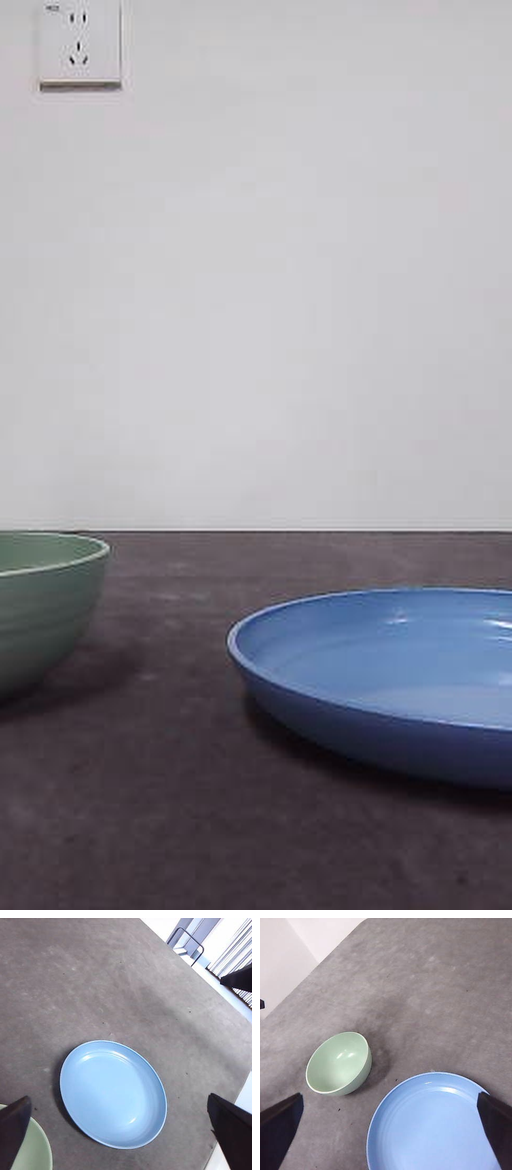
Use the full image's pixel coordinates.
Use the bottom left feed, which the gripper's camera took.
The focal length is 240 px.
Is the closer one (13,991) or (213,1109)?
(213,1109)

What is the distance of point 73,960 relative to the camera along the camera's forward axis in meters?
0.62

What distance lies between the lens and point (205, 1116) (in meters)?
0.51

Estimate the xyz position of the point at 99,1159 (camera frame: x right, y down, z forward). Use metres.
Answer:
(-0.039, 0.168, 0.347)

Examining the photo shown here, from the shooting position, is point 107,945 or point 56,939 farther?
point 107,945

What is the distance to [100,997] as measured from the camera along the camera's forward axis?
0.58m

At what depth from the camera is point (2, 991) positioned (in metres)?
0.45

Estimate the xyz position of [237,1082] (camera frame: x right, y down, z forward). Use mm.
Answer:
(292, 100, 638)

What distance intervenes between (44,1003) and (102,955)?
12.03 inches

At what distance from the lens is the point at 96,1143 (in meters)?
0.36

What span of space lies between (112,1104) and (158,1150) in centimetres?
10.7

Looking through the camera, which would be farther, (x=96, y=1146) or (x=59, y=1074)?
(x=59, y=1074)

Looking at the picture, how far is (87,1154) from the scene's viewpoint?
34.3 cm

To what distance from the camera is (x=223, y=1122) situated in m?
0.10

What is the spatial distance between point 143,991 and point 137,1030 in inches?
6.77

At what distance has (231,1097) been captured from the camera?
0.59 m

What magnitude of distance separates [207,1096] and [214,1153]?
0.13m
